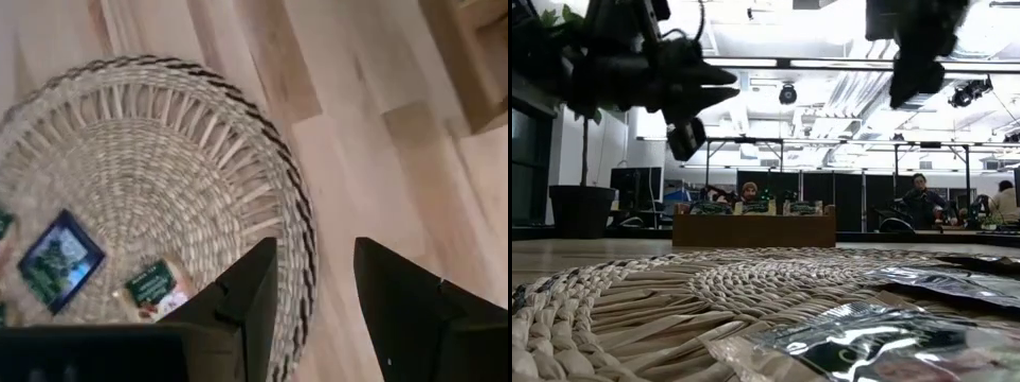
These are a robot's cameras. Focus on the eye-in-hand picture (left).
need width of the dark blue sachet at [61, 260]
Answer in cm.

It's about 7.7 cm across.

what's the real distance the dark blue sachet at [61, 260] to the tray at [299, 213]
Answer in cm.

Roughly 22.5 cm in a straight line.

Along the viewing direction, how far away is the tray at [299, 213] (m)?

Estimated at 0.283 m.

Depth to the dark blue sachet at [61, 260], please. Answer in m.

It's roughly 0.315 m from the lens.

